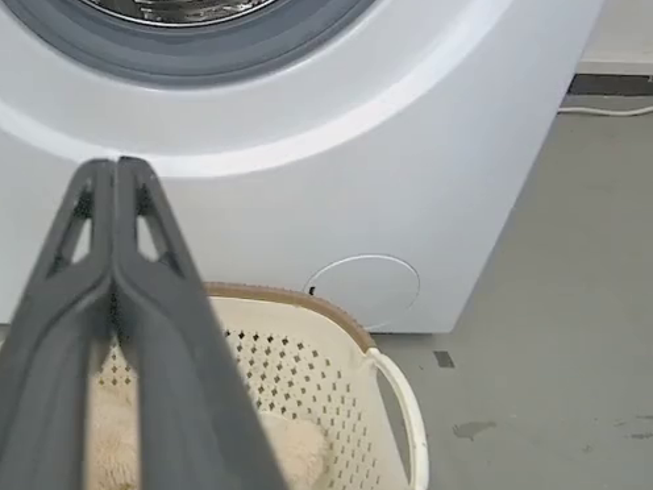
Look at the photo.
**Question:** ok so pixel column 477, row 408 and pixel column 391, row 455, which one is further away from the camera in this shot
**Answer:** pixel column 477, row 408

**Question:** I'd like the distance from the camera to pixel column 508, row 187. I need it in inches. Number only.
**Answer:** 24.7

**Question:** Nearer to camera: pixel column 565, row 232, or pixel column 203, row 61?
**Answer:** pixel column 203, row 61

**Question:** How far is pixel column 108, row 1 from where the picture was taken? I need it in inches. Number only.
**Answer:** 19.1

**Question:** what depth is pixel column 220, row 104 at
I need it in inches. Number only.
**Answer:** 20.6

